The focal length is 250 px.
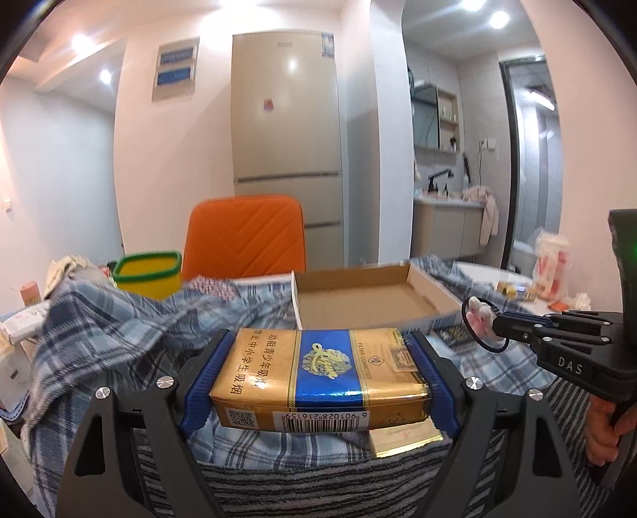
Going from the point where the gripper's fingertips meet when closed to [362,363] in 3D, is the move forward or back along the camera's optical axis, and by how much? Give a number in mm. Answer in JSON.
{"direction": "back", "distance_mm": 34}

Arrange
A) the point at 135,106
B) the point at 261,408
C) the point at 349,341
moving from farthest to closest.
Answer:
the point at 135,106 > the point at 349,341 > the point at 261,408

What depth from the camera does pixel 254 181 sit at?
3.418 ft

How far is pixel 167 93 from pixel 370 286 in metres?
1.762

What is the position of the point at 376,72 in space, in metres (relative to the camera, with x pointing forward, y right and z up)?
(1.050, 0.340, 1.110)

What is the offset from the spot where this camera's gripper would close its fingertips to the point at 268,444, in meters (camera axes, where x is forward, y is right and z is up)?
(0.042, -0.043, -0.124)

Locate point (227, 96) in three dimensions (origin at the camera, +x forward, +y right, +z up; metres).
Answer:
(1.251, -0.589, 1.118)

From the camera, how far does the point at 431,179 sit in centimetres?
175.7

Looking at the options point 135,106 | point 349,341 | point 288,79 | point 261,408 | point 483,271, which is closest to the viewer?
point 261,408

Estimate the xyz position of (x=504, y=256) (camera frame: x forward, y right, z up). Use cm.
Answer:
(164.8, 160.8, 8.5)

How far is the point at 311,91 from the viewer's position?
95.6 centimetres

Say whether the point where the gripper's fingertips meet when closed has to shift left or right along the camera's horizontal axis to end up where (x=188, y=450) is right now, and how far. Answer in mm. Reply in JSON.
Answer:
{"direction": "left", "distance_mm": 34}

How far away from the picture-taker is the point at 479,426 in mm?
47

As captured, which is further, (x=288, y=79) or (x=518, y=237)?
(x=518, y=237)

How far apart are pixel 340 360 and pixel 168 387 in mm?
70

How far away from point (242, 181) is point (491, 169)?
77.73 inches

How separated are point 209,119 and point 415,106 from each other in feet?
5.176

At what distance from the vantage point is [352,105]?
1.412 m

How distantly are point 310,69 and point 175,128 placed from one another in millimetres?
954

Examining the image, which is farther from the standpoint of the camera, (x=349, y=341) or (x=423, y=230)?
(x=423, y=230)

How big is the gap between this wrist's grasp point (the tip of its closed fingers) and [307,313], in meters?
0.261

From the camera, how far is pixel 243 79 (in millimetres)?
853

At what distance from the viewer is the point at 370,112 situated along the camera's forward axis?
1.222 meters

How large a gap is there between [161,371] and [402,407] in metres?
0.248

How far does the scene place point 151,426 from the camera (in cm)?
4.6

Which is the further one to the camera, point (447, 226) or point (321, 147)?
point (447, 226)

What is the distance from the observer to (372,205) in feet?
4.621
